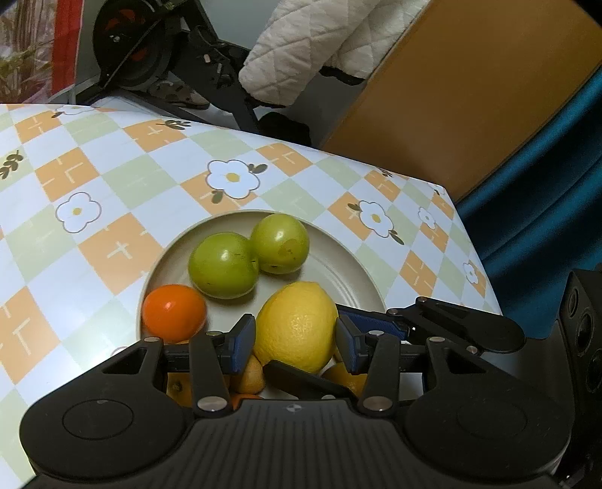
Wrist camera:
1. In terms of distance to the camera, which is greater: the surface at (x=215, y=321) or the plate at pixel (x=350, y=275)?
The plate at pixel (x=350, y=275) is deeper.
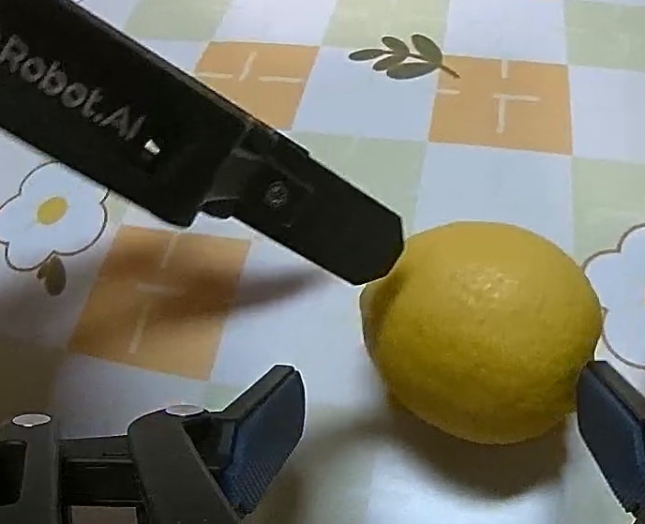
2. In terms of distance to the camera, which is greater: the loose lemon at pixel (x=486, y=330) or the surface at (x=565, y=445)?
The surface at (x=565, y=445) is deeper.
